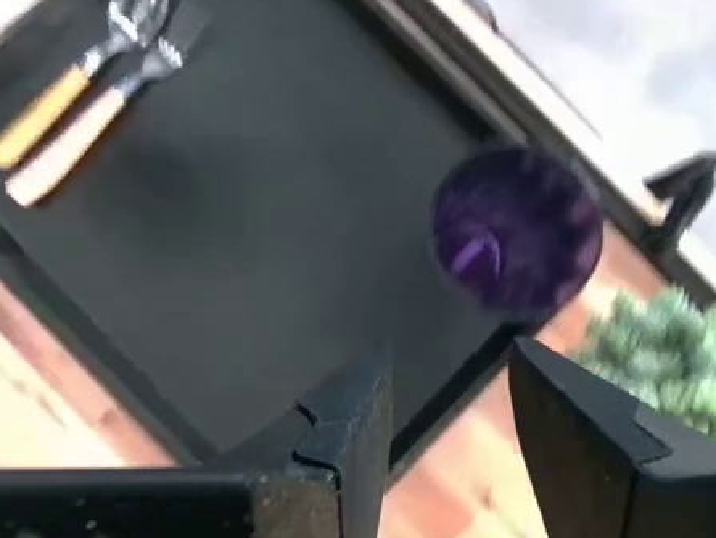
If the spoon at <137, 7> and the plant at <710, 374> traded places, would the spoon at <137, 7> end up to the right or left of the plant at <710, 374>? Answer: right
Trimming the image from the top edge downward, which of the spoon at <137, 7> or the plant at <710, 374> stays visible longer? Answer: the plant
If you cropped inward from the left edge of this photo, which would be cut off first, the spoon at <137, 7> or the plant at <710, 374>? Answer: the spoon
